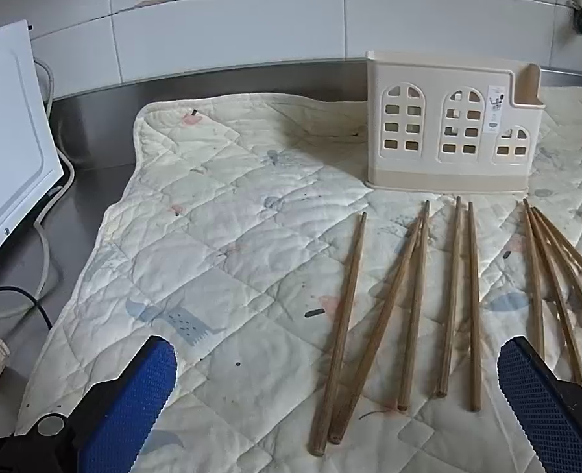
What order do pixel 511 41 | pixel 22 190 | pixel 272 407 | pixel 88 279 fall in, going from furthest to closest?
pixel 511 41, pixel 22 190, pixel 88 279, pixel 272 407

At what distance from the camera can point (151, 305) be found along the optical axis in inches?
12.02

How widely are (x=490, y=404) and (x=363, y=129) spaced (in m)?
0.405

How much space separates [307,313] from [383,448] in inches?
4.56

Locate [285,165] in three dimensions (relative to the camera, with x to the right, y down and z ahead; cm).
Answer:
(-0.8, -8.7, 48.8)

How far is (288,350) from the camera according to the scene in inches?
10.29

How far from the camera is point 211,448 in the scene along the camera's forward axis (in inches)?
8.07

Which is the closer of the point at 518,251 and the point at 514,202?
the point at 518,251

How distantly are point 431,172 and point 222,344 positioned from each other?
0.913 feet

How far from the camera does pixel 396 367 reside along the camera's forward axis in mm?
240

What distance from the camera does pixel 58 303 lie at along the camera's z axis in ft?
1.097

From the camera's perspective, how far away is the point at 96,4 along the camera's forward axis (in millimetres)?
456

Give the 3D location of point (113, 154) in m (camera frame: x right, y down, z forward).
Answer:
(-0.280, -0.124, 0.572)

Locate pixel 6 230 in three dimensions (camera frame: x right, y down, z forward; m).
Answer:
(-0.350, -0.005, 0.397)

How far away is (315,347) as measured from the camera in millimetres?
261

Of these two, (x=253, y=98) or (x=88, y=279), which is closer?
(x=88, y=279)

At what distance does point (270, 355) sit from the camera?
25.9 cm

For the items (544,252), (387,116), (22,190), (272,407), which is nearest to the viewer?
(272,407)

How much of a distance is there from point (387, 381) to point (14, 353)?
1.024 feet

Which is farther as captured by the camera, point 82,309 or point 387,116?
point 387,116

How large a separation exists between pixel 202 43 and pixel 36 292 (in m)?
0.382

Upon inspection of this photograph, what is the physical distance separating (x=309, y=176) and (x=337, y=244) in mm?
138

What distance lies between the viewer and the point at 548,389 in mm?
73
